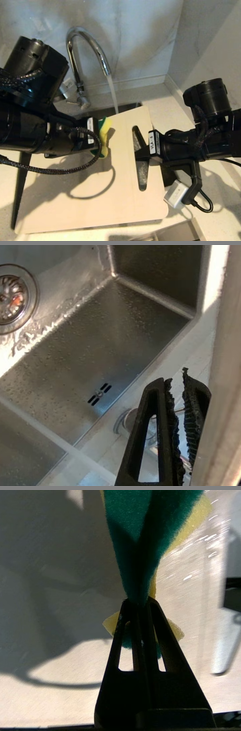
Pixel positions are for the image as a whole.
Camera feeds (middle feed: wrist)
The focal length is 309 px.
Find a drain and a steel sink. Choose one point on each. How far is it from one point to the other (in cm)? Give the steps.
Drain: pixel (5, 298), depth: about 49.5 cm
Steel sink: pixel (80, 335), depth: about 60.1 cm
Gap in the image plane: about 10.7 cm
Depth gap = 60.1 - 49.5 = 10.6 cm
Total distance = sqrt(gap in the image plane^2 + depth gap^2) = sqrt(10.7^2 + 10.6^2) = 15.1 cm
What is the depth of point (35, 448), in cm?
50.2
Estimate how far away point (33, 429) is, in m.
0.52
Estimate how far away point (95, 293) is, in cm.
64.5
